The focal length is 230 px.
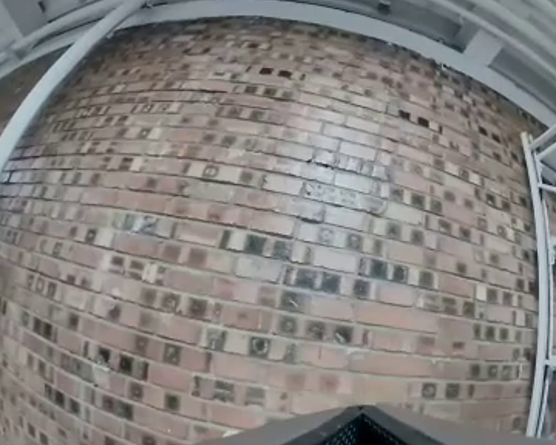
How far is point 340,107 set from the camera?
0.799 metres

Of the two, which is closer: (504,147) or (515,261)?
(515,261)

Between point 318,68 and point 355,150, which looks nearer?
point 355,150

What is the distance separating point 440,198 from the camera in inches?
24.72

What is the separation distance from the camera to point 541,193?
55.0 cm

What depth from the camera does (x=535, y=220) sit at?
1.762 ft

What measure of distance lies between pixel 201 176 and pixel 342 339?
592 mm

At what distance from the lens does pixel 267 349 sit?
1.673 ft

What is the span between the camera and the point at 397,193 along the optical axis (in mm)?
644

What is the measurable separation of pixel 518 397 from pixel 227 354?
0.905 meters

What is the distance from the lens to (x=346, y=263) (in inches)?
22.57

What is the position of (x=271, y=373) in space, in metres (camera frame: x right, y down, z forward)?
(-0.037, 0.344, 0.486)

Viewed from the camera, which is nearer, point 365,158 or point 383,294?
point 383,294

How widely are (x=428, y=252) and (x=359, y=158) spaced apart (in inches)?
14.15

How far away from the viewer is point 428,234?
584 millimetres

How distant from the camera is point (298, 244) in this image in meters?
0.606

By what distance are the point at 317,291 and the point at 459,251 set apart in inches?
17.81

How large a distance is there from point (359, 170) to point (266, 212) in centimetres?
29.9

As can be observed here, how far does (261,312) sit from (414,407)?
1.539 ft

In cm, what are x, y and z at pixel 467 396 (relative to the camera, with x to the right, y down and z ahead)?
(49.4, 47.2, 37.4)

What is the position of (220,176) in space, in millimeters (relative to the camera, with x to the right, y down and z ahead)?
(-166, -130, 714)
